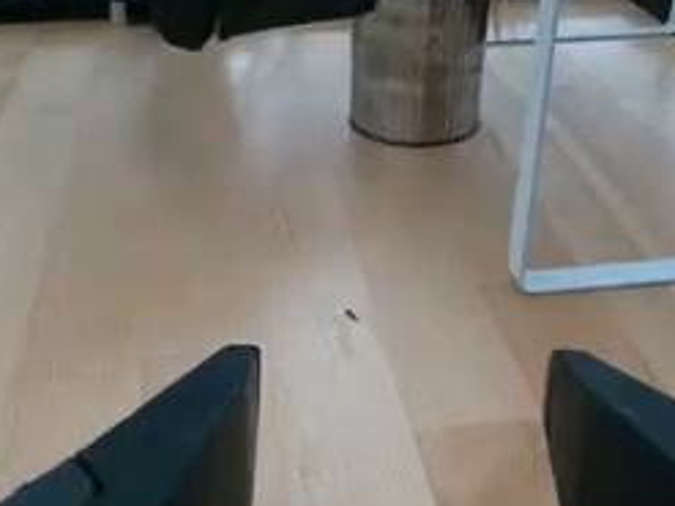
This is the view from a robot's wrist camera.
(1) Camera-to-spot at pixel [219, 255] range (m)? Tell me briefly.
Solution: Its depth is about 0.398 metres.
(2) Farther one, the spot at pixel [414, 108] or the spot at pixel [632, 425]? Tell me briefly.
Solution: The more distant is the spot at pixel [414, 108].
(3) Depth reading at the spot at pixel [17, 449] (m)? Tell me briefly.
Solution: About 0.295 metres.
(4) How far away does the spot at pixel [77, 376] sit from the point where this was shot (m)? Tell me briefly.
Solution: Roughly 0.326 metres from the viewpoint.
